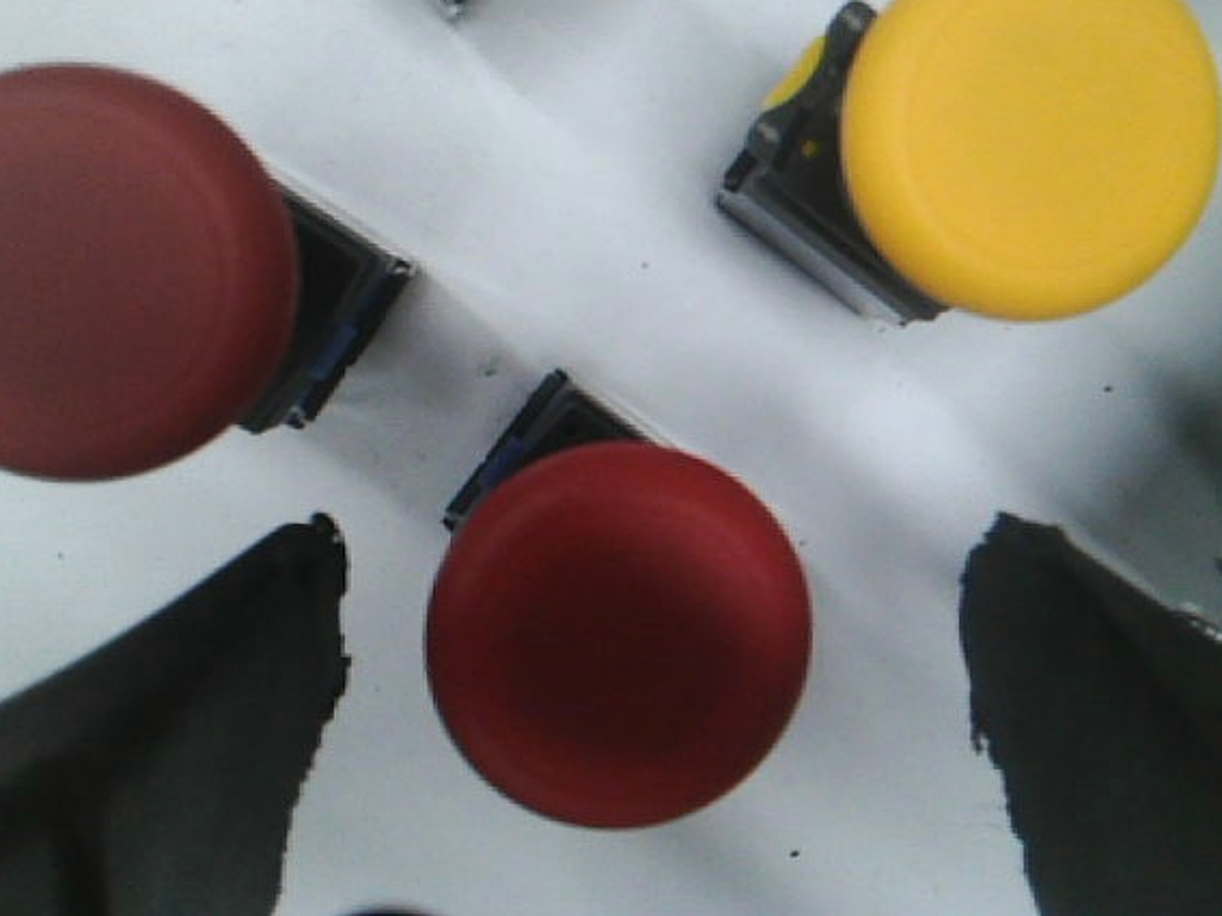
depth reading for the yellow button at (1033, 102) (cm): 10.4
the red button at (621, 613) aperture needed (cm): 3.8
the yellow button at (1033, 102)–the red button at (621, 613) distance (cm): 6.4
